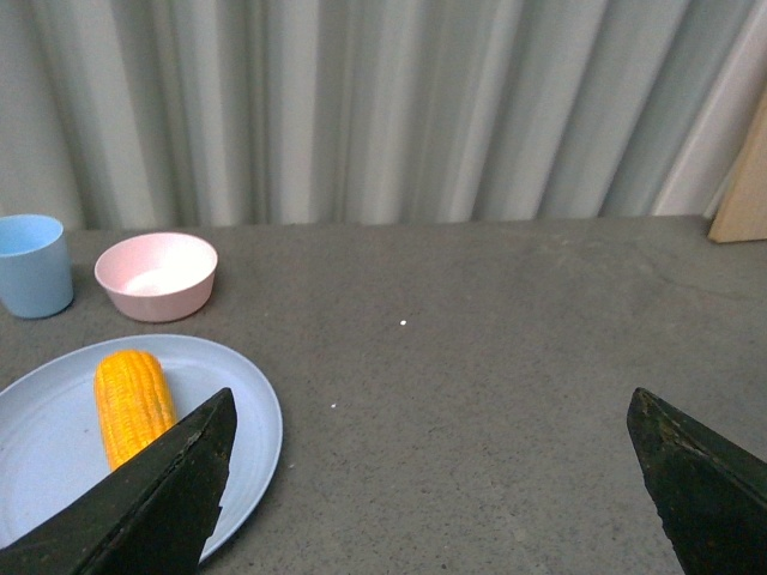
Q1. Which way must the camera pan, left or right, for the corn to leave the frame without ever passing the middle?
A1. right

Q2. Which side of the corn do I put my fingers on to slide it farther from the gripper, left or right, in the camera view?
A2. right

